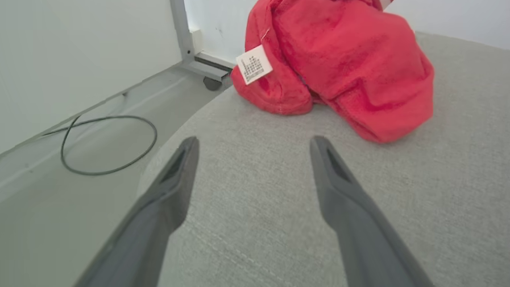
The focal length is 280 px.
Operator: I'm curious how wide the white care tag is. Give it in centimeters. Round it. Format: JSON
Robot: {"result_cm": 3}
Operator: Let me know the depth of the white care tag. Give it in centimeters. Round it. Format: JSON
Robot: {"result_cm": 26}
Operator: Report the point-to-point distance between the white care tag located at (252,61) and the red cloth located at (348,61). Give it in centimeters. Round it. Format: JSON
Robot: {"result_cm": 9}
